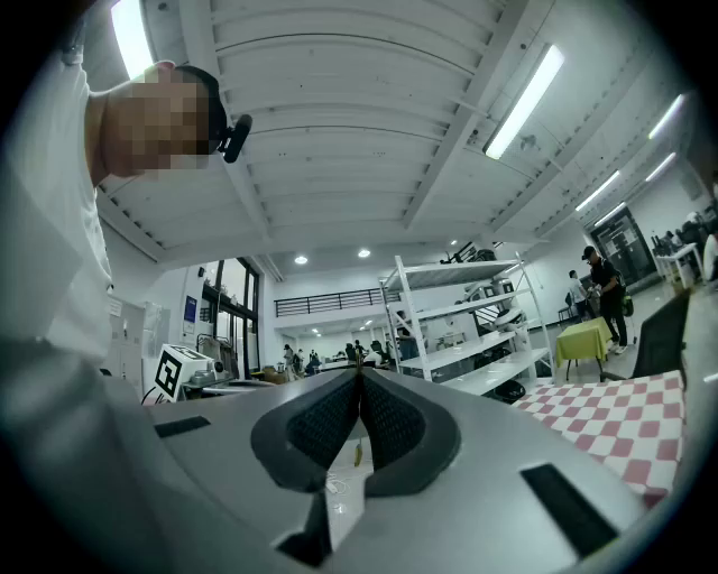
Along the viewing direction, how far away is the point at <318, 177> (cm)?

about 161.8 cm

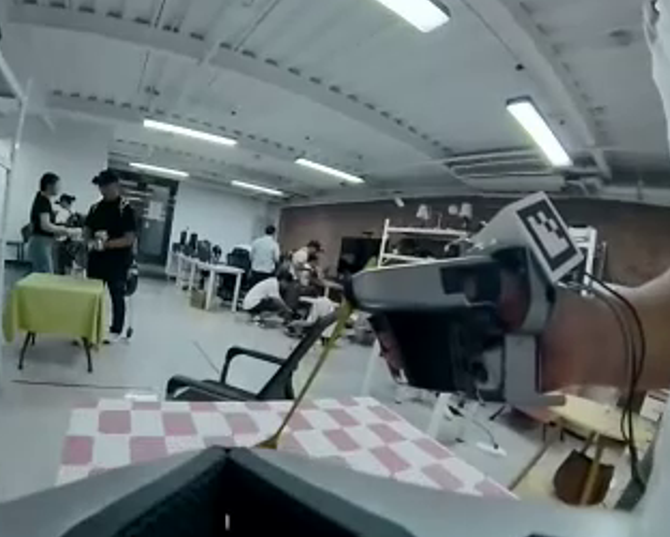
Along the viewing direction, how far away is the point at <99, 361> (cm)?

about 208.2 cm

